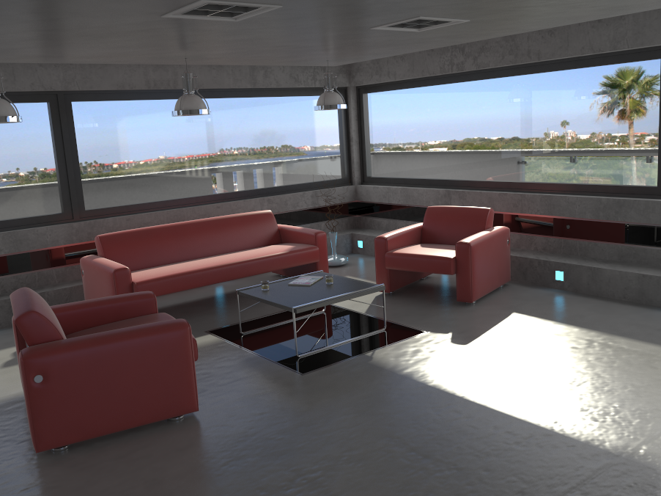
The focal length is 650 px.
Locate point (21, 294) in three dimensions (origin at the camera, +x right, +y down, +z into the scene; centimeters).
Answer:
(-210, 32, 442)

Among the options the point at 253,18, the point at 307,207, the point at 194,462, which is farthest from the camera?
the point at 307,207

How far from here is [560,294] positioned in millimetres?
6835

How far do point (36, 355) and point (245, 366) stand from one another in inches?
71.2

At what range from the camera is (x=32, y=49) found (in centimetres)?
528

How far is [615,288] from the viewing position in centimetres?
653

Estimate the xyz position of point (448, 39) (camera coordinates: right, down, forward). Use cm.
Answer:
(115, -203, 631)

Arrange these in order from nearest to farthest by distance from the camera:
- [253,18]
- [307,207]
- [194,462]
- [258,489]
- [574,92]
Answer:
[258,489]
[194,462]
[253,18]
[574,92]
[307,207]

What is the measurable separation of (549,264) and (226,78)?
4685 millimetres

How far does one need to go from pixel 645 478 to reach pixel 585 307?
10.4 feet

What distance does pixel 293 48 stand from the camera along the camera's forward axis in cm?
627

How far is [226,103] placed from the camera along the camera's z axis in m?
8.72

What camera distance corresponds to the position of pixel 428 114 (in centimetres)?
890

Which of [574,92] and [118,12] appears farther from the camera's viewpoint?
[574,92]

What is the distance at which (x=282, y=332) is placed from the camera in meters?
6.16

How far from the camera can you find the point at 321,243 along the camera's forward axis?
25.3 feet

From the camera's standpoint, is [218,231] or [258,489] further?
[218,231]

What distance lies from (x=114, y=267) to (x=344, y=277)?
223 cm

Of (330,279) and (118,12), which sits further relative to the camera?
(330,279)

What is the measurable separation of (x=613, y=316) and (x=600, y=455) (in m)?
2.69

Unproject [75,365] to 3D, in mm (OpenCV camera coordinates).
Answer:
(-1558, 713, 3979)

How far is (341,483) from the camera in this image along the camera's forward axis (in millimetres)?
3493

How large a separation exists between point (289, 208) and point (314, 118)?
4.65ft
